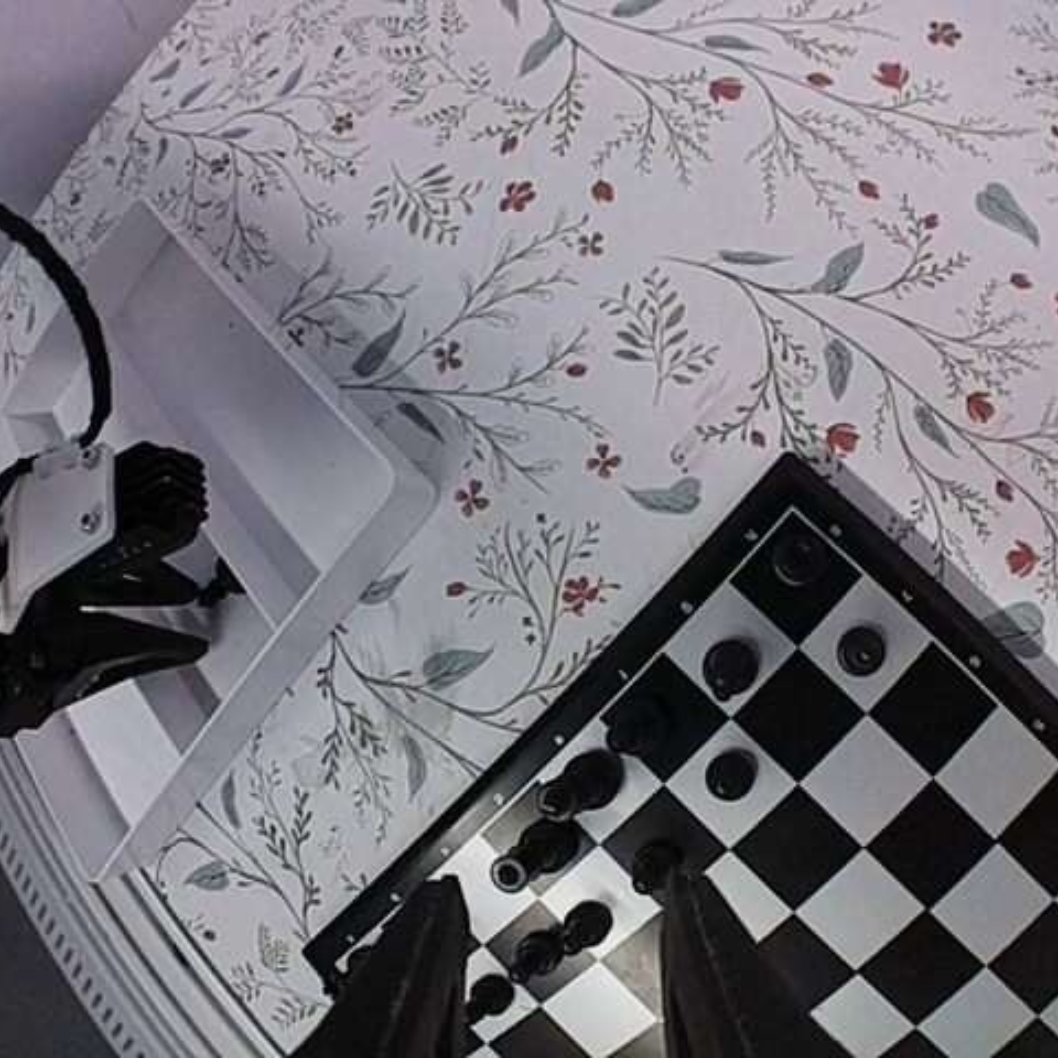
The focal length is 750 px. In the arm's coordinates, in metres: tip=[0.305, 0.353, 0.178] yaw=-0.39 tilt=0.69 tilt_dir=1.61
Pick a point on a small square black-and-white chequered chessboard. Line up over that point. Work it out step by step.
Small square black-and-white chequered chessboard: at (940, 865)
Where the gripper would land: (708, 761)
Gap right in the picture ≈ 0.077 m
Gap up in the picture ≈ -0.039 m
Picture right, in the arm's axes = (cos(yaw), sin(yaw)) = (cos(-0.39), sin(-0.39)) = (0.925, -0.380)
Picture up, in the arm's axes = (-sin(yaw), cos(yaw)) = (0.380, 0.925)
Move = gap right × picture right + gap up × picture up = 0.077 × (0.925, -0.380) + (-0.039) × (0.380, 0.925) = (0.056, -0.065) m
Target = tip + move = (0.305, 0.353) + (0.056, -0.065) = (0.361, 0.288) m
Length of the move = √(0.056² + (-0.065)²) = 0.086 m
Lined up before the move (within 0.02 m)? 0.086 ≥ 0.02, so no
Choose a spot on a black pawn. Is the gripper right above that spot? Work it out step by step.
Black pawn: at (587, 783)
Where the gripper would land: (708, 761)
Gap right in the picture ≈ -0.040 m
Gap up in the picture ≈ -0.007 m
Picture right, in the arm's axes = (cos(yaw), sin(yaw)) = (cos(-0.39), sin(-0.39)) = (0.925, -0.380)
Picture up, in the arm's axes = (-sin(yaw), cos(yaw)) = (0.380, 0.925)
Move = gap right × picture right + gap up × picture up = -0.040 × (0.925, -0.380) + (-0.007) × (0.380, 0.925) = (-0.040, 0.009) m
Target = tip + move = (0.305, 0.353) + (-0.040, 0.009) = (0.265, 0.362) m
Length of the move = √((-0.040)² + 0.009²) = 0.041 m
Lined up (within 0.02 m)? 0.041 ≥ 0.02, so no
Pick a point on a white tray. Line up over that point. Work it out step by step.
White tray: at (318, 501)
Where the gripper would land: (708, 761)
Gap right in the picture ≈ -0.165 m
Gap up in the picture ≈ 0.104 m
Picture right, in the arm's axes = (cos(yaw), sin(yaw)) = (cos(-0.39), sin(-0.39)) = (0.925, -0.380)
Picture up, in the arm's axes = (-sin(yaw), cos(yaw)) = (0.380, 0.925)
Move = gap right × picture right + gap up × picture up = -0.165 × (0.925, -0.380) + 0.104 × (0.380, 0.925) = (-0.113, 0.159) m
Target = tip + move = (0.305, 0.353) + (-0.113, 0.159) = (0.192, 0.512) m
Length of the move = √((-0.113)² + 0.159²) = 0.195 m
Lined up before the move (within 0.02 m)? 0.195 ≥ 0.02, so no
